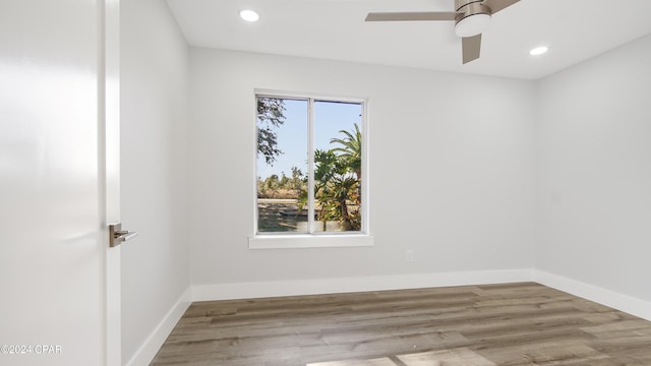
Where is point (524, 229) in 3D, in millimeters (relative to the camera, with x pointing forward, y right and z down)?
(3678, 2477, 576)

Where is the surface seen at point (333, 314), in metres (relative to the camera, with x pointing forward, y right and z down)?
(2.62, 0.07, 1.17)

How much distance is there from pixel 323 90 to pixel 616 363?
317 cm

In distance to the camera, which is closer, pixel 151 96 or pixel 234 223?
pixel 151 96

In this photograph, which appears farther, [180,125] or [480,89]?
[480,89]

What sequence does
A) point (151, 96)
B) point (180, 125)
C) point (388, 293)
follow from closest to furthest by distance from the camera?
point (151, 96)
point (180, 125)
point (388, 293)

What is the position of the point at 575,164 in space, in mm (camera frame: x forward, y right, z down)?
(3256, 2754, -208)

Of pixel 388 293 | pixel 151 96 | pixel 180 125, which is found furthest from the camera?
pixel 388 293

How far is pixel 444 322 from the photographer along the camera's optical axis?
8.14 feet

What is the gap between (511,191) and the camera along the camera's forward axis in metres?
3.64

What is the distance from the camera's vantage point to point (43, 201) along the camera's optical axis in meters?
0.62

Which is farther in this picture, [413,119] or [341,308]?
[413,119]

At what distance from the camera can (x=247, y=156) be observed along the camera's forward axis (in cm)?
302

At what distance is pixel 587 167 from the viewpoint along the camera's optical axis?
124 inches

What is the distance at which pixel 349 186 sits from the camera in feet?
11.2

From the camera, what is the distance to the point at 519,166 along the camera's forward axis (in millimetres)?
3666

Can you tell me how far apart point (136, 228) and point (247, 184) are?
1.36m

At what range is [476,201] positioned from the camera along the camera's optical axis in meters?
3.55

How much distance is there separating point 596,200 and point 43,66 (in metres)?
4.19

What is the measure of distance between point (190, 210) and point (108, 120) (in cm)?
215

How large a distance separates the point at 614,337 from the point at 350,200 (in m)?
2.46

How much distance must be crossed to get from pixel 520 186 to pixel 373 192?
1.92m

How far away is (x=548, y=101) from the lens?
358cm
